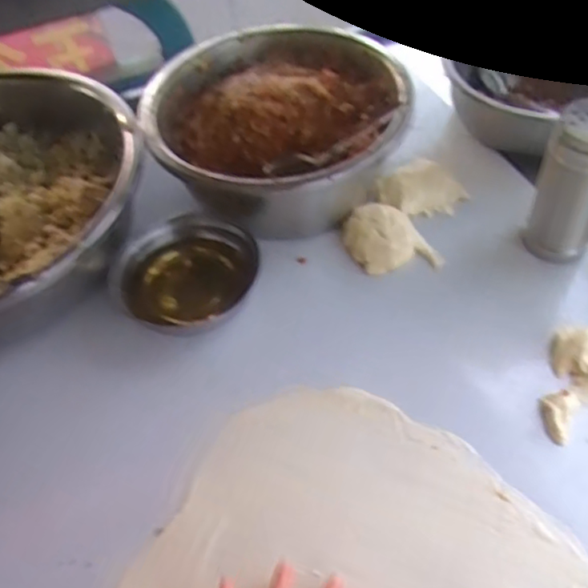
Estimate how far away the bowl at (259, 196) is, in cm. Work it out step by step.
Edge pixels: (138, 113), (412, 113)
Actual size ≈ 29.8 cm
Apparent size = 412 - 138 = 274 px
Focal length ≈ 620 px
Depth = focal length × actual size / apparent size = 620 × 29.8 / 274 = 67.4 cm
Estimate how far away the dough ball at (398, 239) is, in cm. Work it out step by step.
Edge pixels: (347, 251), (436, 251)
Actual size ≈ 9.1 cm
Apparent size = 436 - 347 = 89 px
Depth = focal length × actual size / apparent size = 620 × 9.1 / 89 = 63.4 cm
